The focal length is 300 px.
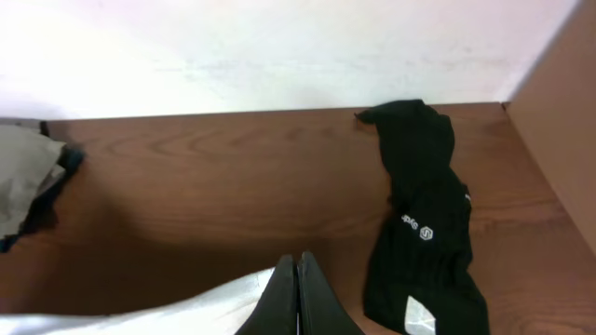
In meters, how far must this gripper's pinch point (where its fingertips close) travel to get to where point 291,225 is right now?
0.52

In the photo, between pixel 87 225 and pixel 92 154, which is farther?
pixel 92 154

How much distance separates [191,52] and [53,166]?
385 millimetres

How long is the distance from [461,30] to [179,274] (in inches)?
28.78

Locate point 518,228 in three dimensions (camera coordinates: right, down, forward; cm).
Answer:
(43.4, 12.1, 58.3)

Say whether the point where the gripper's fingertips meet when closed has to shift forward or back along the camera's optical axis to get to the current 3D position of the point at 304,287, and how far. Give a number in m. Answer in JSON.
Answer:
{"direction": "back", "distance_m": 0.025}

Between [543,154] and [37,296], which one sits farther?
[543,154]

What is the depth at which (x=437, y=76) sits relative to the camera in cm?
70.5

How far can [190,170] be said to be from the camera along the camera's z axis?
2.251 feet

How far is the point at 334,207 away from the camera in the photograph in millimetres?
624

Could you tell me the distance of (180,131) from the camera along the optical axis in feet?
2.48

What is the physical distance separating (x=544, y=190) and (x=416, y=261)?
34.8 cm

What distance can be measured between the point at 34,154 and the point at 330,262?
0.65 metres

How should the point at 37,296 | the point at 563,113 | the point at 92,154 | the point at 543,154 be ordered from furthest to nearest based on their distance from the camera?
1. the point at 92,154
2. the point at 543,154
3. the point at 563,113
4. the point at 37,296

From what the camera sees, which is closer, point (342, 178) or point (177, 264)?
point (177, 264)

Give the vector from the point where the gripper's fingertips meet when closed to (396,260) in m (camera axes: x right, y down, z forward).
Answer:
(0.178, 0.131, 0.437)

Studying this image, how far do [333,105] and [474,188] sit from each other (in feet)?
1.22

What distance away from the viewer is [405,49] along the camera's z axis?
0.64 metres

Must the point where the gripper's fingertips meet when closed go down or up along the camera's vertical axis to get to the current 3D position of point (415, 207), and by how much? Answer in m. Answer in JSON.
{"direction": "down", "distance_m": 0.042}

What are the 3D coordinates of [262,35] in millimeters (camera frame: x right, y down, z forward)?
(-67, -263, 608)

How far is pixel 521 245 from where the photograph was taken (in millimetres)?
565

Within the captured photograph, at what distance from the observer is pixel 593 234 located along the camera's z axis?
0.56 meters

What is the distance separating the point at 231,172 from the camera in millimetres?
681

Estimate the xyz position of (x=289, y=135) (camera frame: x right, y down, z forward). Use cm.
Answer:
(-1.5, -7.5, 73.7)

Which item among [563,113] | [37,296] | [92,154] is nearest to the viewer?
[37,296]

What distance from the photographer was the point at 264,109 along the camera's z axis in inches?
30.67

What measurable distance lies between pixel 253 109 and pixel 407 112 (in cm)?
37.9
